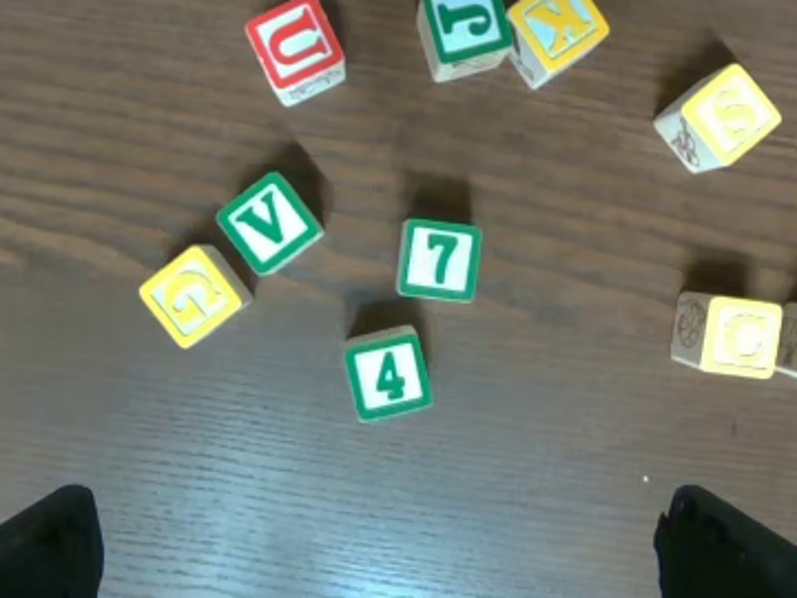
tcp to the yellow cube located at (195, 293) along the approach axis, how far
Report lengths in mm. 177 millimeters
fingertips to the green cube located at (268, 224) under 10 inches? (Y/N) Y
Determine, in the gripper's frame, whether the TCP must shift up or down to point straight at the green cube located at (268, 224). down
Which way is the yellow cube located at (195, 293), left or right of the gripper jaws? left
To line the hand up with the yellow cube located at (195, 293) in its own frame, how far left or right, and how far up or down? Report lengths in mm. 69 millimeters left, then 58 millimeters down
